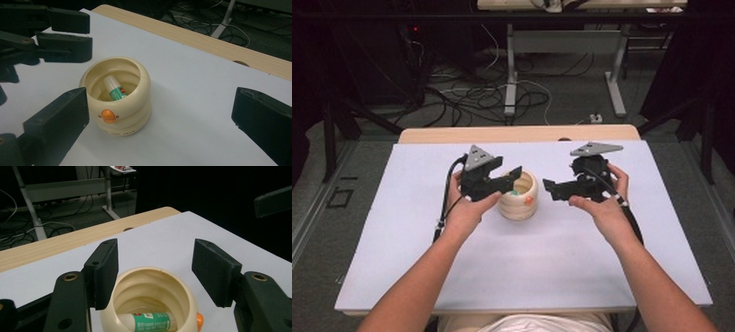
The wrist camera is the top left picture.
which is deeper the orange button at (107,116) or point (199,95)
I'd go with point (199,95).
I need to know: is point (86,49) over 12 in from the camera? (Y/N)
N
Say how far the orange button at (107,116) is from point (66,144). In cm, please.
I get 11.3 cm.
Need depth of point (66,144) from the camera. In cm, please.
Around 6.9 cm.
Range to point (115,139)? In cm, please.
Around 25.4 cm.
